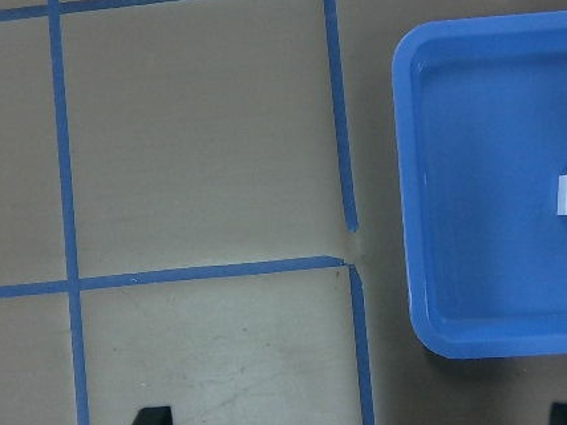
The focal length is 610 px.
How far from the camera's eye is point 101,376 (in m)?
0.537

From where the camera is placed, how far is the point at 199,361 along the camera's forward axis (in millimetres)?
528

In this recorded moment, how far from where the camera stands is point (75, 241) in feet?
1.773

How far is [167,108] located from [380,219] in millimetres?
205

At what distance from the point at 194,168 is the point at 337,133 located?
0.126 meters

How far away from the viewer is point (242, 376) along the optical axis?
523mm

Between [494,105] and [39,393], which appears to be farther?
[39,393]

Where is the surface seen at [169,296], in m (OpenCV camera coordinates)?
(-0.096, 0.071, 0.531)

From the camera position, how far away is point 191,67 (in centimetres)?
52.9

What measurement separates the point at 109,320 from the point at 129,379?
5.2 centimetres

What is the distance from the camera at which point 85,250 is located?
53.9 cm

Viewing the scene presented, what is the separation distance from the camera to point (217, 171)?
52.7 centimetres

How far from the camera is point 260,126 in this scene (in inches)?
20.56

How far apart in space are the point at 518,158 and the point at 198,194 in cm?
27.0

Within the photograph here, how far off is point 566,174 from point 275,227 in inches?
9.65

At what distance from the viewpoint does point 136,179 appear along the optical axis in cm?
53.4

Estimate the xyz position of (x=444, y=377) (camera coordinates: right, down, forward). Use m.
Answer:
(0.132, 0.136, 0.505)

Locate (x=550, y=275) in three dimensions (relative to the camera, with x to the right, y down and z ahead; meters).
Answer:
(0.219, 0.052, 0.495)

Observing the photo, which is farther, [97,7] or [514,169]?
[97,7]

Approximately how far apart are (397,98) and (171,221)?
0.215m

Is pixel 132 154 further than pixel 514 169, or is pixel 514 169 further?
pixel 132 154
